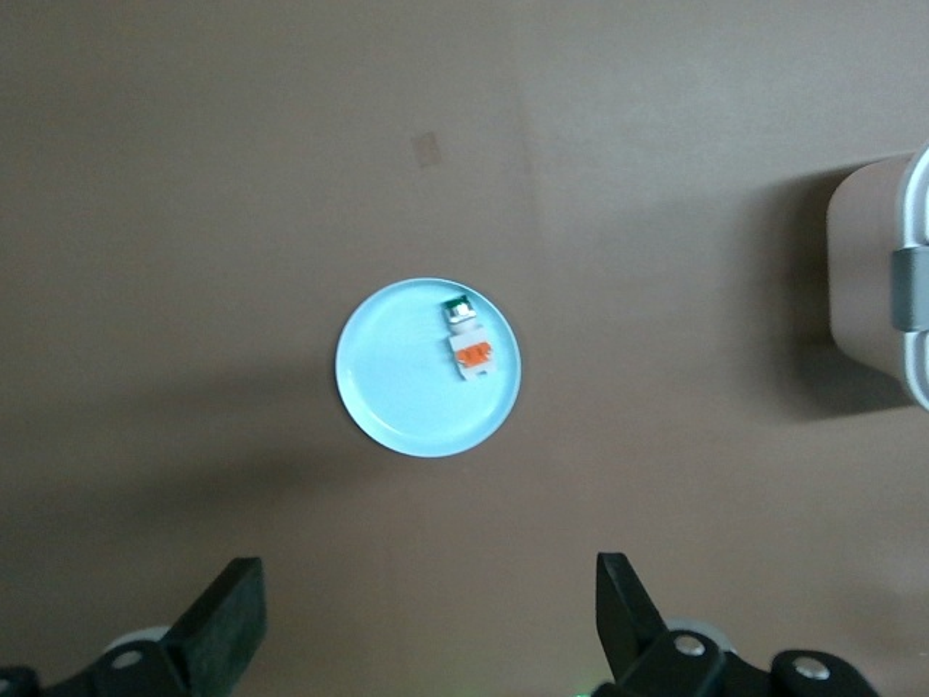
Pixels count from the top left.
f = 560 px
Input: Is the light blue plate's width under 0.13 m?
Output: No.
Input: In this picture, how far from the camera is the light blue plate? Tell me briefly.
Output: Roughly 0.581 m from the viewpoint.
